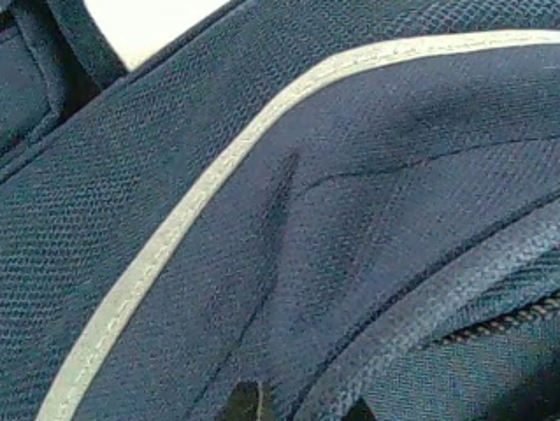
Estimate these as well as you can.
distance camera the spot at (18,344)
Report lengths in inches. It's about 6.3 in away.
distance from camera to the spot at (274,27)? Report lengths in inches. Roughly 6.3 in.
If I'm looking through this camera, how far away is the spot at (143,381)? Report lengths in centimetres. That's 13.4 cm.
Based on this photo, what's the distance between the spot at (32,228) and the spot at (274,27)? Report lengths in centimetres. 7.9 cm or so.
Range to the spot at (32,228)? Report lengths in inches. Somewhere near 6.9 in.
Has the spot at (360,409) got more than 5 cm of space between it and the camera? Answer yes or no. yes
